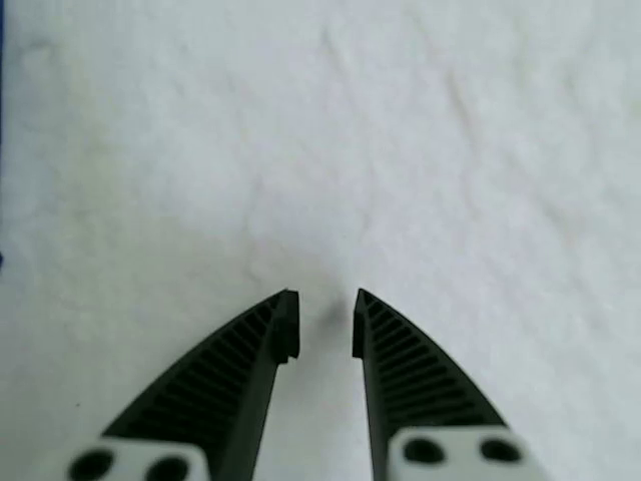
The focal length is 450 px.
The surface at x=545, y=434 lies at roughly 0.134 metres from the camera.
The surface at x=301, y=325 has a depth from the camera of 0.137 metres.
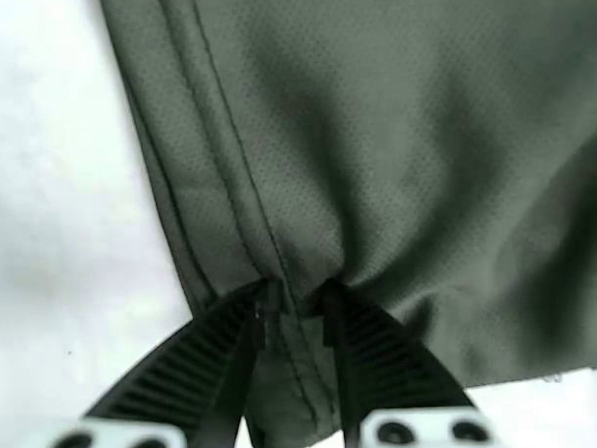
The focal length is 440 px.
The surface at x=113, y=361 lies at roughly 0.136 metres from the camera.
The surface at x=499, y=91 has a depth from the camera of 0.110 metres.
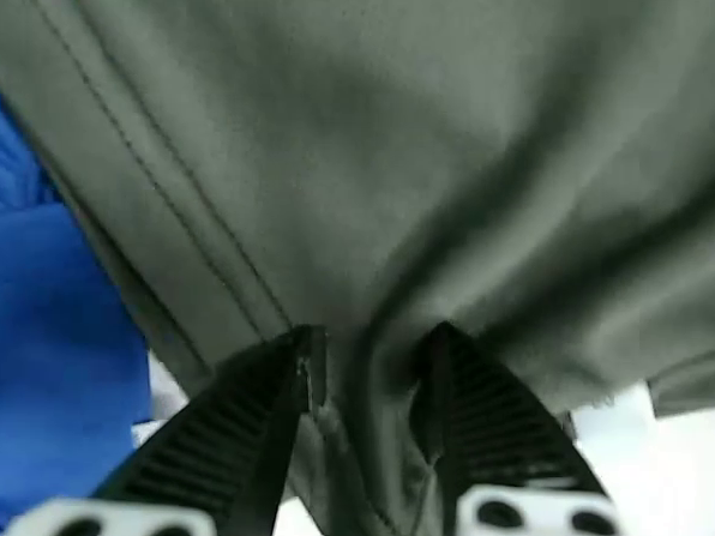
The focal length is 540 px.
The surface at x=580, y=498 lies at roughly 0.077 metres from the camera.
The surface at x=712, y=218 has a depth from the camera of 0.119 metres.
